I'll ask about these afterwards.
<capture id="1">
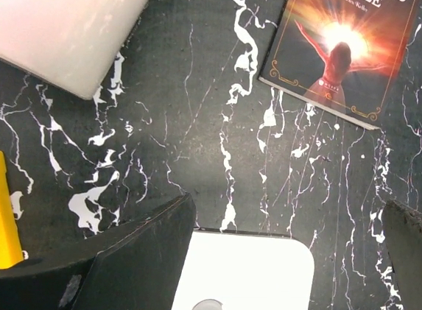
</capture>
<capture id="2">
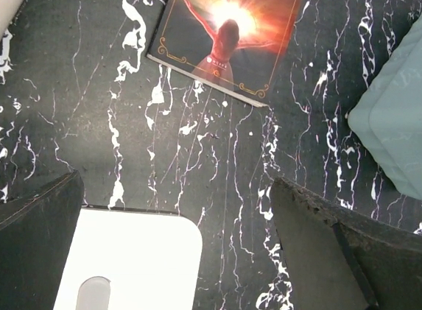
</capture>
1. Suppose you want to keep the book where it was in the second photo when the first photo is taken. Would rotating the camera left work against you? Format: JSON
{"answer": "yes"}
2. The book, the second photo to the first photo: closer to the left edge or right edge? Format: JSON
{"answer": "right edge"}
